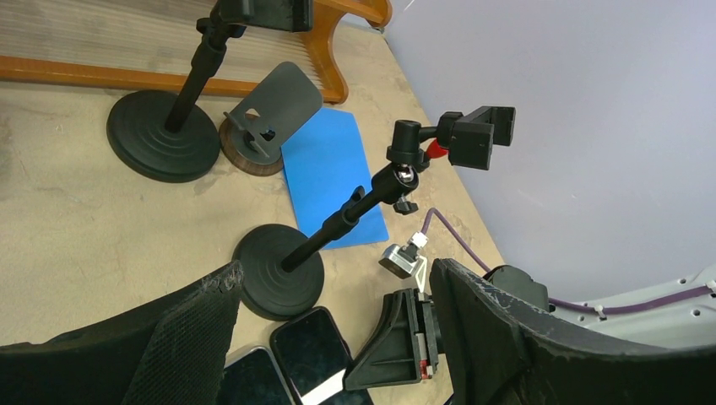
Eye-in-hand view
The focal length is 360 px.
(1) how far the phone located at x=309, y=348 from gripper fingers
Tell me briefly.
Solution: Around 28.0 cm, I'd say.
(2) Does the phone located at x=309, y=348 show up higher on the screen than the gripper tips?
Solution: No.
